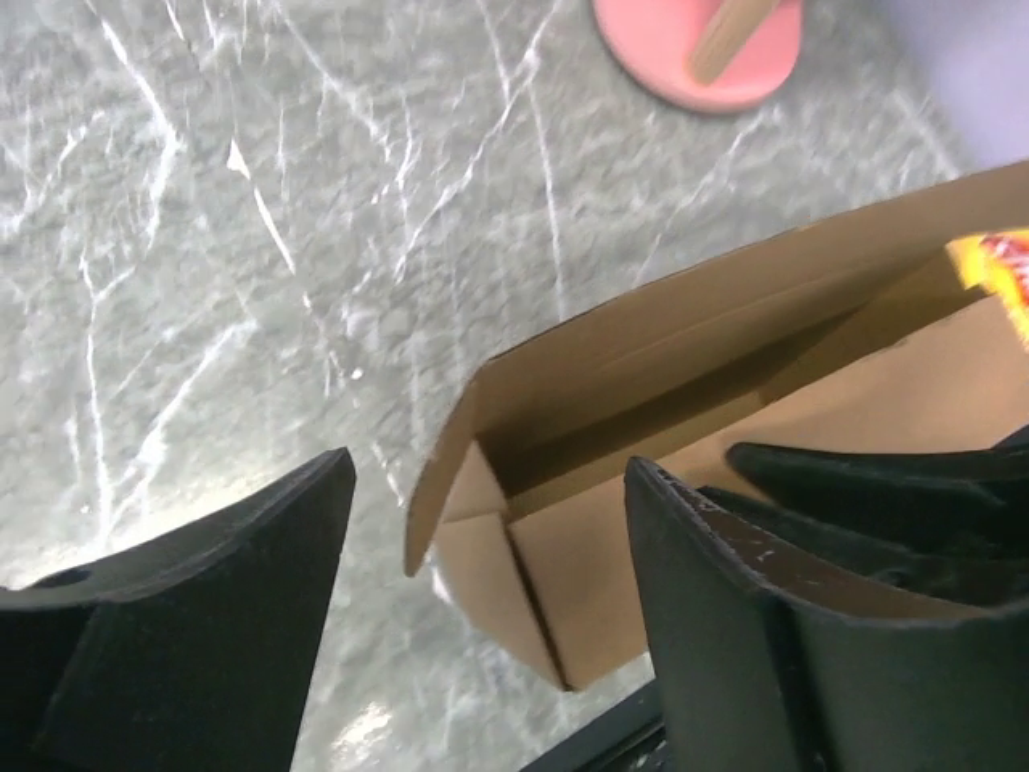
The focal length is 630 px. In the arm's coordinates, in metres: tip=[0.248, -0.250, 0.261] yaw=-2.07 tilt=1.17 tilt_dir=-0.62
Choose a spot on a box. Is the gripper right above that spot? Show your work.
Box: at (669, 362)
Spot straight below the gripper: (393, 525)
Gap right in the picture ≈ 0.106 m
Gap up in the picture ≈ 0.066 m
Picture right, in the arm's axes = (cos(yaw), sin(yaw)) = (cos(-2.07), sin(-2.07)) = (-0.479, -0.878)
Picture up, in the arm's axes = (-sin(yaw), cos(yaw)) = (0.878, -0.479)
Move = gap right · picture right + gap up · picture up = 0.106 · (-0.479, -0.878) + 0.066 · (0.878, -0.479) = (0.007, -0.125) m
Goal = tip + move = (0.248, -0.250) + (0.007, -0.125) = (0.255, -0.375) m
Length of the move = √(0.007² + (-0.125)²) = 0.125 m
Lined up (within 0.02 m)? 0.125 ≥ 0.02, so no
